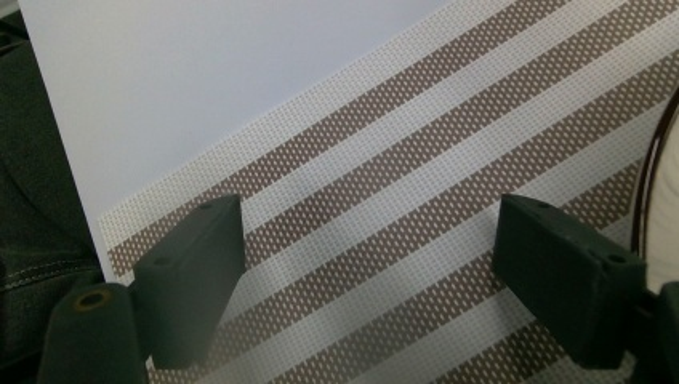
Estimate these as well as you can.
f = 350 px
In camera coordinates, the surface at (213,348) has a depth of 11.5 cm.
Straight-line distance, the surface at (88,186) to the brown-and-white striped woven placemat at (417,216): 12.9 cm.
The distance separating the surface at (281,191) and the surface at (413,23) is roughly 8.1 cm.
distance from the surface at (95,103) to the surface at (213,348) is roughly 11.6 cm
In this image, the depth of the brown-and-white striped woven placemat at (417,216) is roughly 11.4 cm.
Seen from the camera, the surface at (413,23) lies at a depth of 13.2 cm.
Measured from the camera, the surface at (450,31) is 12.8 cm away.
